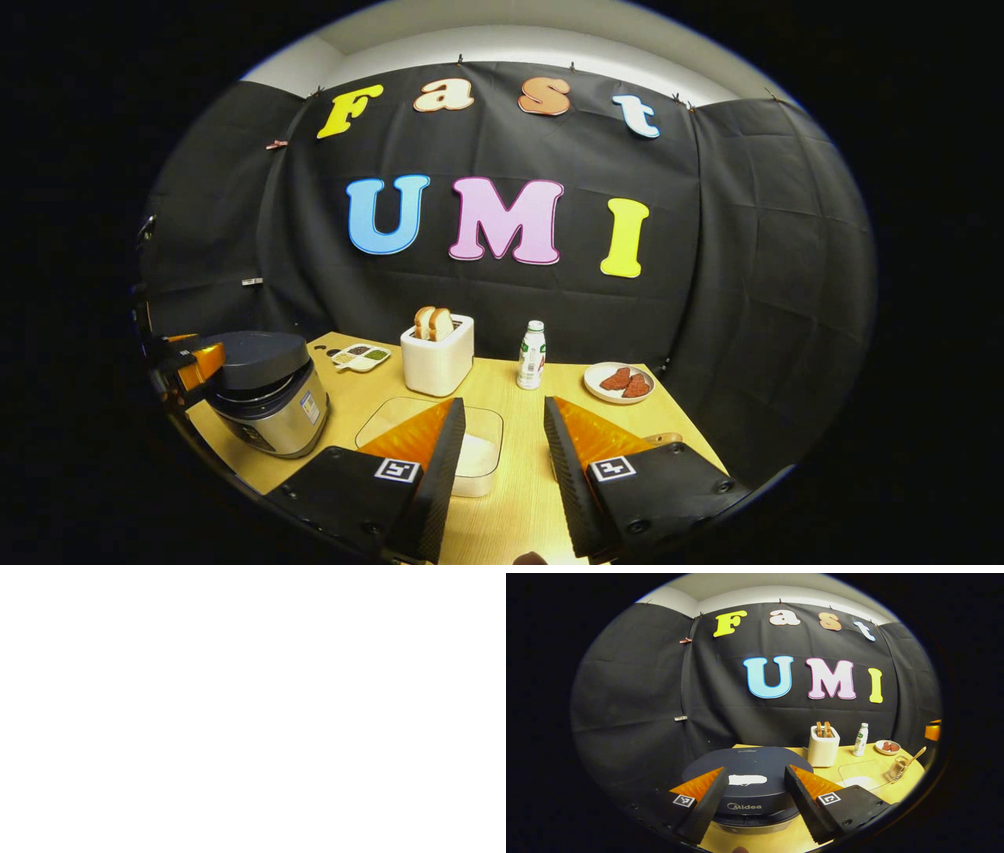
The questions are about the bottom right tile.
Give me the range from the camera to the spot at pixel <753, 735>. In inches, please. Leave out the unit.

32.8

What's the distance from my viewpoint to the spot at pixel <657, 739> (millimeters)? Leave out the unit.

597

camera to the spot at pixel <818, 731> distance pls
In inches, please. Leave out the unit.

19.3

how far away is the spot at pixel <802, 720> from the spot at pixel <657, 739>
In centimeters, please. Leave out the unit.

95.0

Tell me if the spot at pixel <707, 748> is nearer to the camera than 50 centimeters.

no

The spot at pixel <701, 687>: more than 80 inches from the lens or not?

no

